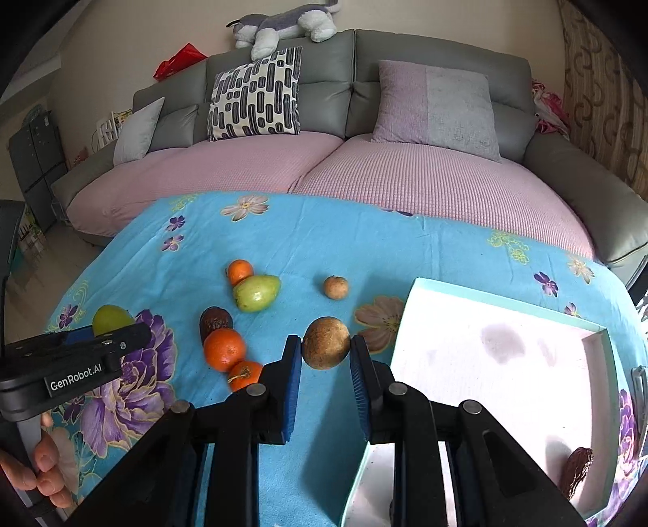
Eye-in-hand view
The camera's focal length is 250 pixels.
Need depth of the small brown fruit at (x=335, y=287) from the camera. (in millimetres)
247 mm

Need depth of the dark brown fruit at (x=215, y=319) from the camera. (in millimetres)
216 mm

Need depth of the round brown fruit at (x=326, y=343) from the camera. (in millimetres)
110 mm

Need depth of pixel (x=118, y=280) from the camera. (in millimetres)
291 mm

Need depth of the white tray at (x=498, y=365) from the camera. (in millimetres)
180 mm

